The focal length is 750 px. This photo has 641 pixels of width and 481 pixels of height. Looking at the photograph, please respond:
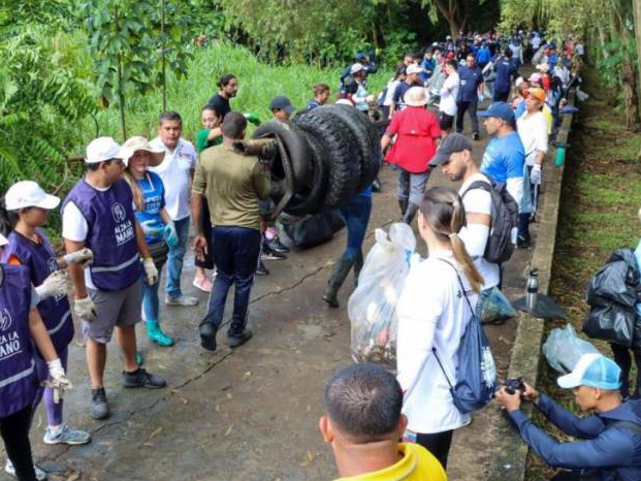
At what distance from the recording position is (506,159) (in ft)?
21.7

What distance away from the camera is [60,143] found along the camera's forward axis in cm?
856

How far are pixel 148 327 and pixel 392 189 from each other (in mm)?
5619

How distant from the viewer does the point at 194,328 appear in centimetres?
618

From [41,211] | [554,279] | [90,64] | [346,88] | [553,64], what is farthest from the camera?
[553,64]

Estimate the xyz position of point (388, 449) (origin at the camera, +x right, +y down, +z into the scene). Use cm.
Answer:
(20, 60, 217)

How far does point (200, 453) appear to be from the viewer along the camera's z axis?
453 cm

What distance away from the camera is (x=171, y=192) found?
6176 millimetres

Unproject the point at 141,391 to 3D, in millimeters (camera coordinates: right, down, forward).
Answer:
(-1232, 1044, 5215)

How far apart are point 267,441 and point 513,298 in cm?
325

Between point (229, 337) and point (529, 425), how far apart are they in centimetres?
270

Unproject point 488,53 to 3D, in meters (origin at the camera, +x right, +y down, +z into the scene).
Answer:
(5.35, -5.95, 23.53)

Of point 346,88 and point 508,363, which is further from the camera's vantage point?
point 346,88

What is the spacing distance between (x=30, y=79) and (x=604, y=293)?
6.10 meters

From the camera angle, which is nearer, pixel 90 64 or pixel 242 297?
pixel 242 297

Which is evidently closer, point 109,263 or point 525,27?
point 109,263

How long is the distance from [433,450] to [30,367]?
2000 mm

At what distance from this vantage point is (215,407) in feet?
16.6

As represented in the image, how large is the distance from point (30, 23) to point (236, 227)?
645 centimetres

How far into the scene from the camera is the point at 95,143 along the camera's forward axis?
4451 mm

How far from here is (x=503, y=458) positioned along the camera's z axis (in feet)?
14.5

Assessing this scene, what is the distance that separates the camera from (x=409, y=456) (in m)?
2.16

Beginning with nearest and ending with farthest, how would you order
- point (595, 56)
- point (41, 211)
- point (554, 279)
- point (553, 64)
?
point (41, 211) < point (554, 279) < point (553, 64) < point (595, 56)
